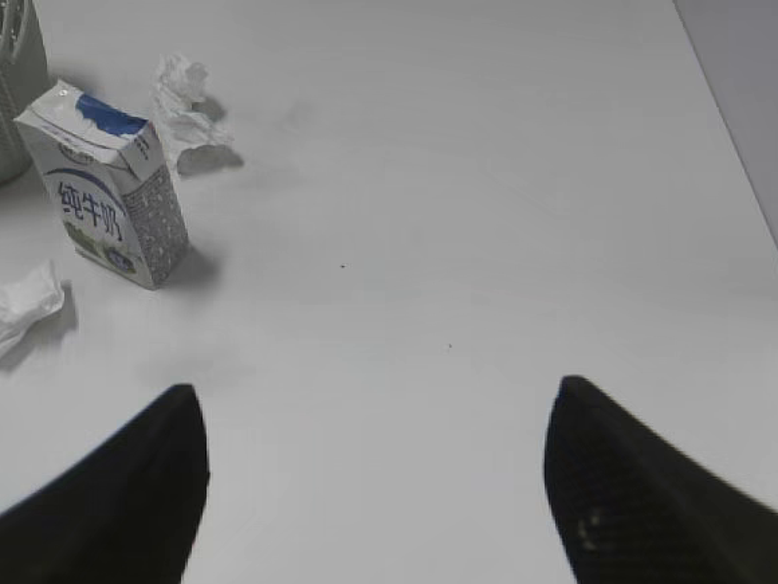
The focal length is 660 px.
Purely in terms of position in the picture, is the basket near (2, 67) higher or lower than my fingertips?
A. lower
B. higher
B.
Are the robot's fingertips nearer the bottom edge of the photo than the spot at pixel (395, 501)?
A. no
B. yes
A.
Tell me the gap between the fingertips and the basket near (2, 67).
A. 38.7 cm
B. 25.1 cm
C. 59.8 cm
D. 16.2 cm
A.
